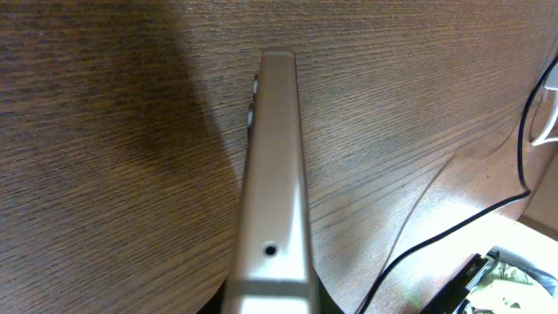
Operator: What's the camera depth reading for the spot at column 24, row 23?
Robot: The camera is 6.5 cm from the spot at column 24, row 23.
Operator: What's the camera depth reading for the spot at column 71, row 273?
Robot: The camera is 9.3 cm from the spot at column 71, row 273.
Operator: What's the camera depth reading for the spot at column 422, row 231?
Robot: The camera is 28.8 cm from the spot at column 422, row 231.
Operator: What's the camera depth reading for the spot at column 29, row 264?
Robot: The camera is 8.4 cm from the spot at column 29, row 264.
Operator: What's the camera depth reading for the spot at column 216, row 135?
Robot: The camera is 10.5 cm from the spot at column 216, row 135.
